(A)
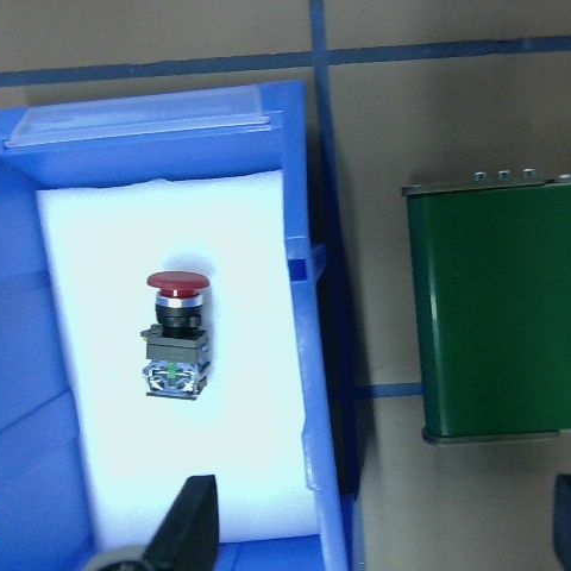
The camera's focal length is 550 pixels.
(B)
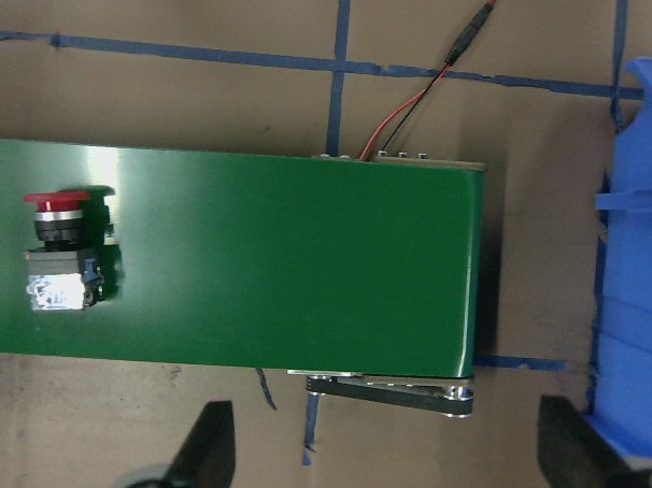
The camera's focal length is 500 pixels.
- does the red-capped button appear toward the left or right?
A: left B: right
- A: left
